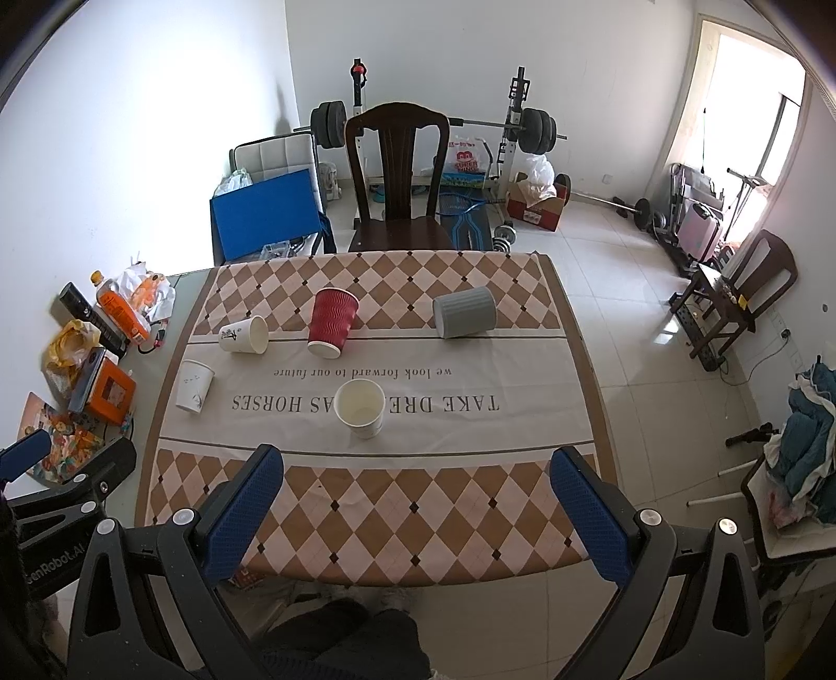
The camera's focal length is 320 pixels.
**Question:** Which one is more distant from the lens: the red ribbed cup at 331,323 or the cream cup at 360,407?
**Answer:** The more distant is the red ribbed cup.

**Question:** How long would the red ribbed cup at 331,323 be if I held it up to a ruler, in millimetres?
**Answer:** 127 mm end to end.

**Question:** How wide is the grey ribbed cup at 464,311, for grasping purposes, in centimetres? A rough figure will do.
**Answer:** My estimate is 11 cm.

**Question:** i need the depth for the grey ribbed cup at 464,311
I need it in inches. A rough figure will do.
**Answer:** I'd estimate 22 in.

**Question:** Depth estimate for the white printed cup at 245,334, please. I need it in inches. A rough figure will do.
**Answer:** 21 in from the camera.

